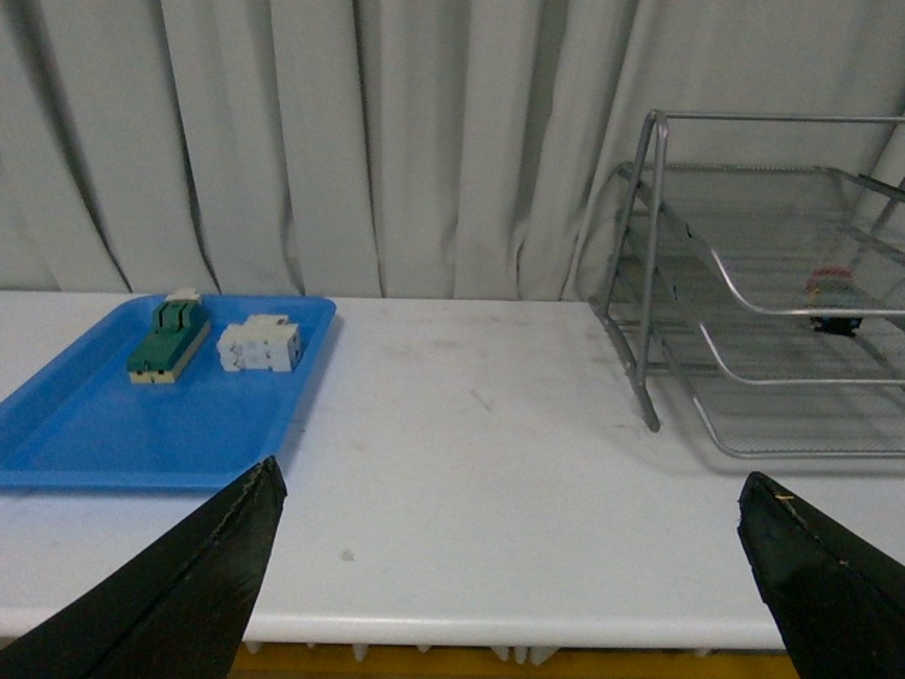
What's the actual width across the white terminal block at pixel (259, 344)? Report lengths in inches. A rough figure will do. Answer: Approximately 3 in.
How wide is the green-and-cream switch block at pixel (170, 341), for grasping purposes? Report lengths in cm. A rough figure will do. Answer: Approximately 5 cm.
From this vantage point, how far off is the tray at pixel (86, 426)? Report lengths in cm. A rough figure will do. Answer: Approximately 53 cm.
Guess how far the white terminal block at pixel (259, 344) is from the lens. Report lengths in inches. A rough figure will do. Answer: Approximately 23 in.
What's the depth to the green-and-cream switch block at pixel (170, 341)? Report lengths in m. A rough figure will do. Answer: Approximately 0.60 m.
